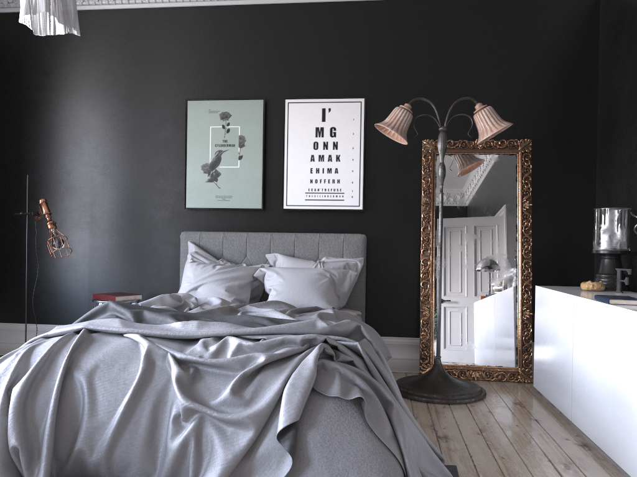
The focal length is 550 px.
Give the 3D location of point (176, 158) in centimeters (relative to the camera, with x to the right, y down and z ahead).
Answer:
(-140, -90, 547)

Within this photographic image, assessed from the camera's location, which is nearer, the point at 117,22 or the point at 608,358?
the point at 608,358

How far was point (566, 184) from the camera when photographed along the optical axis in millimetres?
5044

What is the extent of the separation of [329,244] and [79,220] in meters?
2.57

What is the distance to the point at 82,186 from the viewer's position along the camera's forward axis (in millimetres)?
5582

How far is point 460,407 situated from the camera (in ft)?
13.4

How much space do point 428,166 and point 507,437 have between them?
256 cm

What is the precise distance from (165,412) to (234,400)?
355 mm

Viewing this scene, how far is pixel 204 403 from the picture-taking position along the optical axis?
256 centimetres

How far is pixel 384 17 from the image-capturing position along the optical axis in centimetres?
522

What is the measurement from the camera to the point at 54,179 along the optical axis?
5618mm

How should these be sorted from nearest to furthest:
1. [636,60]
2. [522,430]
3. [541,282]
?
[522,430], [636,60], [541,282]

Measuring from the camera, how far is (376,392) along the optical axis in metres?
2.70

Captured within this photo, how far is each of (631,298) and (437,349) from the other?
1673mm

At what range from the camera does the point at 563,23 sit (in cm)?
504

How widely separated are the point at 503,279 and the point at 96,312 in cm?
343

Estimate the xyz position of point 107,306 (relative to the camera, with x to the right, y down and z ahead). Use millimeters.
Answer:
(-1304, 353, 3406)

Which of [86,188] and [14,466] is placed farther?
[86,188]

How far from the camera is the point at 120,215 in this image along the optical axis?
218 inches

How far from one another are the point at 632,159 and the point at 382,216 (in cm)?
210

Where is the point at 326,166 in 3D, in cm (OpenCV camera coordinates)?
(8, -79, 524)

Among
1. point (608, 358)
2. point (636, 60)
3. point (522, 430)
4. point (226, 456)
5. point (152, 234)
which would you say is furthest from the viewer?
point (152, 234)

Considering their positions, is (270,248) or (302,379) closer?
(302,379)
